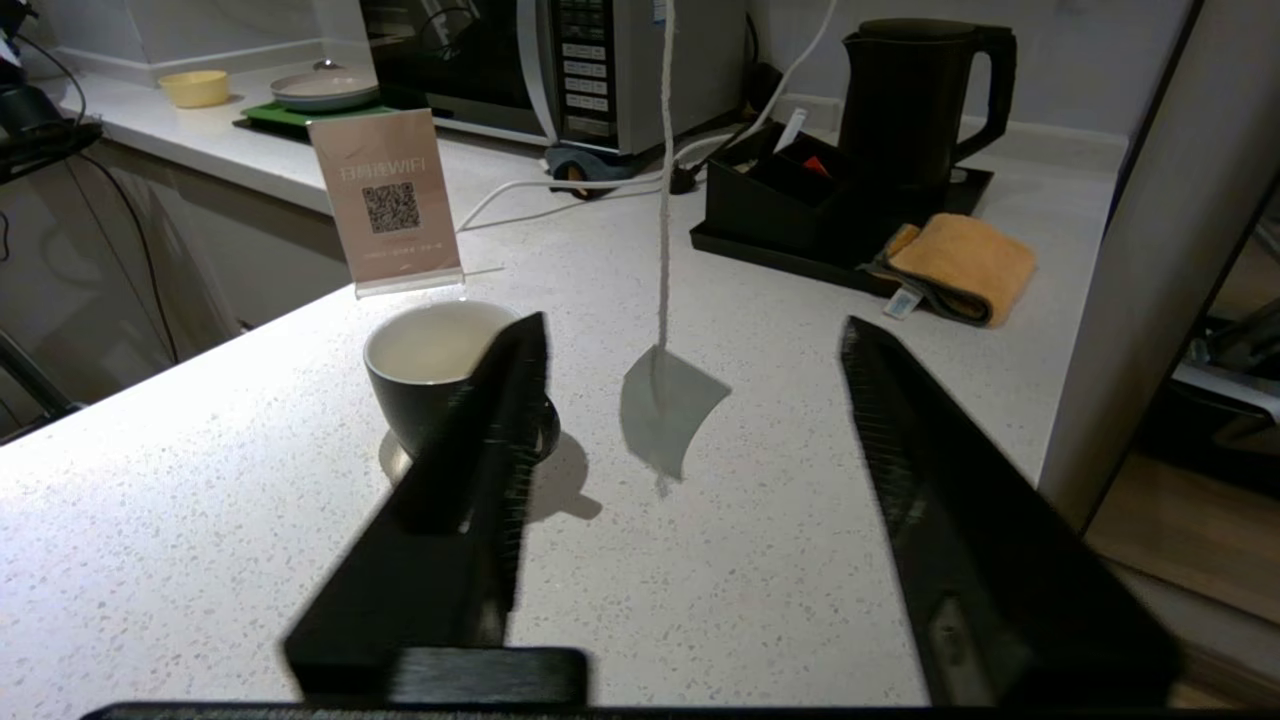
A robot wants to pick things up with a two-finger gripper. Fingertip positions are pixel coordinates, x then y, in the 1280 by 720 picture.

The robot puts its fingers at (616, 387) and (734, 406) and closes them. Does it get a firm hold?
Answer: Yes

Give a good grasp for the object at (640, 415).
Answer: [[637, 346], [689, 351]]

